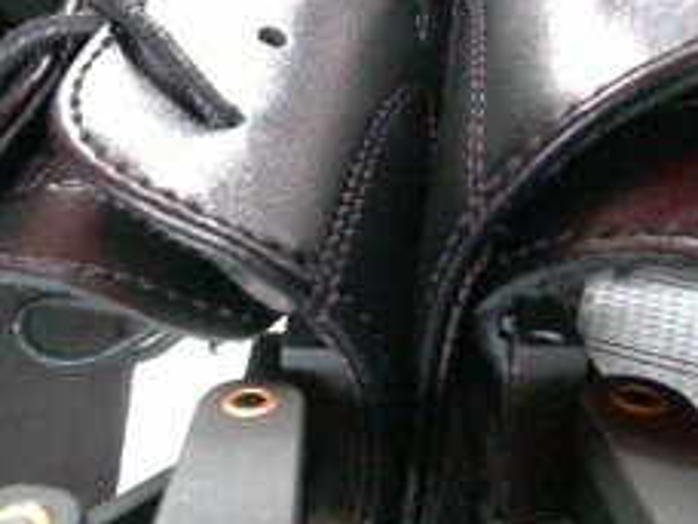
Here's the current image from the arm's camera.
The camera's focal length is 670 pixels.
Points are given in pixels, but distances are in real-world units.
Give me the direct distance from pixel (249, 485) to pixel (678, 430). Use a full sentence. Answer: Pixel (678, 430) lies at a distance from pixel (249, 485) of about 4.5 centimeters.
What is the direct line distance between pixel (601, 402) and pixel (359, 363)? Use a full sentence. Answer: Pixel (601, 402) and pixel (359, 363) sit about 2.8 centimeters from each other.
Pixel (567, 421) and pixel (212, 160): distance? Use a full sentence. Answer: In the real scene, pixel (567, 421) and pixel (212, 160) are separated by 5.2 centimeters, point to point.
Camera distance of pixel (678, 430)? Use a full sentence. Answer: Pixel (678, 430) sits 7.0 centimeters from the camera.
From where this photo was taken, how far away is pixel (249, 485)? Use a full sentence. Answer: In this image, the depth of pixel (249, 485) is roughly 6.2 centimeters.
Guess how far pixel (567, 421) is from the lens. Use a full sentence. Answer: From where the picture was taken, pixel (567, 421) is about 7.8 centimeters away.
